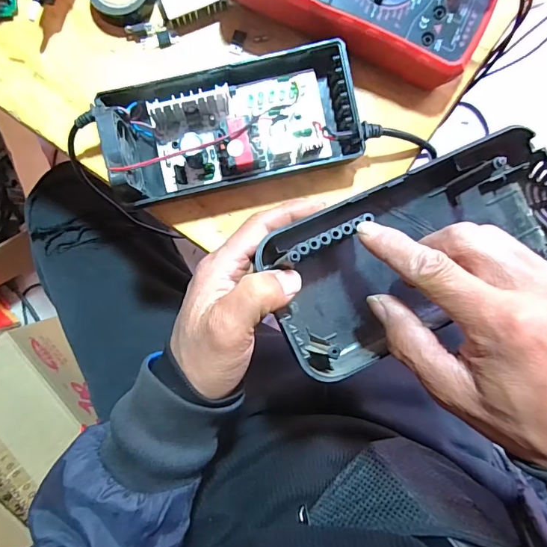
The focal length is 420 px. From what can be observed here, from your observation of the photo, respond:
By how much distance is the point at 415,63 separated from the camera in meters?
0.30

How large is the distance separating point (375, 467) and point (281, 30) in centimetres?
35.4

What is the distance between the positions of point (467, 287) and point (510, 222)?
141 millimetres

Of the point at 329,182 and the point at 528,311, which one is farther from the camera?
the point at 329,182

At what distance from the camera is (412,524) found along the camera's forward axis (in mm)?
311

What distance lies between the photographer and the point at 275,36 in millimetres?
323

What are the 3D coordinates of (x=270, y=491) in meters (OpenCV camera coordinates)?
(-0.004, 0.186, 0.360)

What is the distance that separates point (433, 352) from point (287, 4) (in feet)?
0.80

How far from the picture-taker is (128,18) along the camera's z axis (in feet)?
1.02

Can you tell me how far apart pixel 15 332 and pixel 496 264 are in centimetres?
63.0

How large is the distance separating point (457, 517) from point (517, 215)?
0.23 metres

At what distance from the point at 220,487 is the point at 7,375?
1.222ft

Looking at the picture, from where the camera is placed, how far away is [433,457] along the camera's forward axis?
0.39m

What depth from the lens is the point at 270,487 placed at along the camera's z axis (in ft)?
1.19

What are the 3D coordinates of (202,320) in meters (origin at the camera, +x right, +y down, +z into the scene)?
(-0.042, 0.028, 0.245)

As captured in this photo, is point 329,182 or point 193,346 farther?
point 329,182

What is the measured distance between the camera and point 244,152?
28.2 centimetres

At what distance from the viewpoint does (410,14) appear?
0.29 m

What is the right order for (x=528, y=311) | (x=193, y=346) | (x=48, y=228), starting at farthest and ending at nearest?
(x=48, y=228) → (x=193, y=346) → (x=528, y=311)

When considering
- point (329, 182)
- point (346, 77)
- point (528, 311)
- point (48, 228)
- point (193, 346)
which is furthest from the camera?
point (48, 228)

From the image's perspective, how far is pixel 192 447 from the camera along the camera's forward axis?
10.81 inches

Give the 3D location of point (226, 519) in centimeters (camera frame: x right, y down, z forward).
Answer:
(-4.0, 20.6, 35.1)
